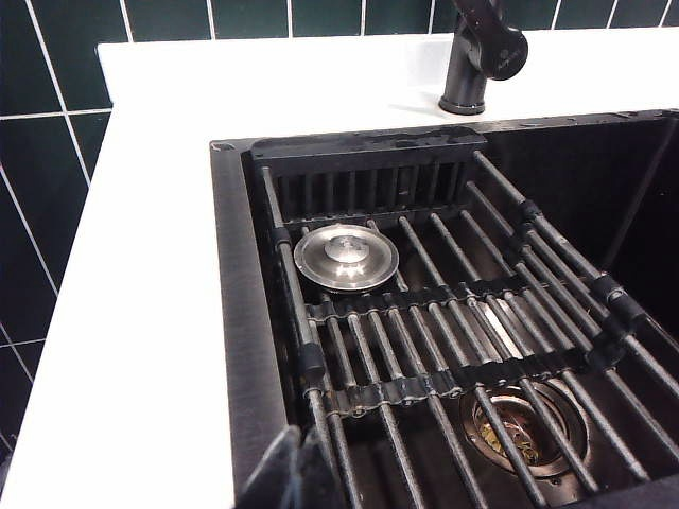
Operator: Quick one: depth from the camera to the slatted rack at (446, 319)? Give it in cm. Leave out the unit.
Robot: 37.1
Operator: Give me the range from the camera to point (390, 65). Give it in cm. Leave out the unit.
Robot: 53.4
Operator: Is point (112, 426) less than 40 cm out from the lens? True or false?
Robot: True.
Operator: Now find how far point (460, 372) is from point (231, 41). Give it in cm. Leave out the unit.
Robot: 38.7
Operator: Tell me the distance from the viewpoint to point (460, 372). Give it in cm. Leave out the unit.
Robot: 31.9
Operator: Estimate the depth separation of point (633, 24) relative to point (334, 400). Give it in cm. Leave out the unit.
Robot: 29.6
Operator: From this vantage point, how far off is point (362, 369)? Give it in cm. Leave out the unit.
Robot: 33.3
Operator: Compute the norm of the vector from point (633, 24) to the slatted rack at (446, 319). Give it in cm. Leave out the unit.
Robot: 48.8
